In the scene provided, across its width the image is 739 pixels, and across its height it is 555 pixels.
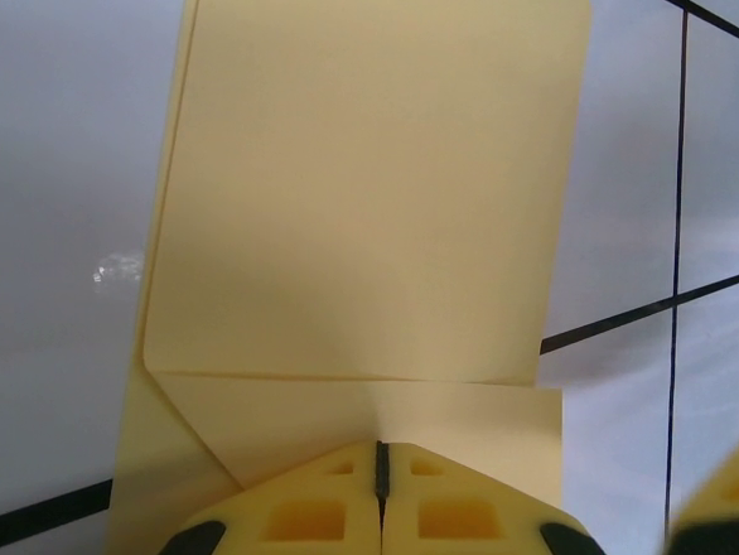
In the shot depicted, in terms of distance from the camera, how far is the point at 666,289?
0.561ft

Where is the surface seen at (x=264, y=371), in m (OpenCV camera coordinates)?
(-0.017, 0.015, 0.079)

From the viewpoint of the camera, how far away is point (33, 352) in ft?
0.200

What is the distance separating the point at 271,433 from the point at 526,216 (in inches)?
3.02

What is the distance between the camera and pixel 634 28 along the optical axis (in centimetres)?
14.5

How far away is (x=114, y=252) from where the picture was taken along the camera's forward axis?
2.58 inches

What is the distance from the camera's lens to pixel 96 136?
0.064 meters

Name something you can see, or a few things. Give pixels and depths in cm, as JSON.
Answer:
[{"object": "paper", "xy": [365, 169], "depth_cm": 8.9}]

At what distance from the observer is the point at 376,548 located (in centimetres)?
5.9

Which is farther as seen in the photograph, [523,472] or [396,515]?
[523,472]

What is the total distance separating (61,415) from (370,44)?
0.075 metres

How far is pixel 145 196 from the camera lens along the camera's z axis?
0.221 ft

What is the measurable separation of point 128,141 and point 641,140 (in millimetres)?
146

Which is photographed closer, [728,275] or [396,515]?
[396,515]

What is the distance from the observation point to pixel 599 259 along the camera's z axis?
0.466 ft

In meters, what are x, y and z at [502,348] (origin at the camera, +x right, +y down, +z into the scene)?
(0.031, 0.017, 0.116)

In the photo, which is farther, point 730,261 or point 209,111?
point 730,261

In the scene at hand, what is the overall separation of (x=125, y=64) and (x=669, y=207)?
16.9cm
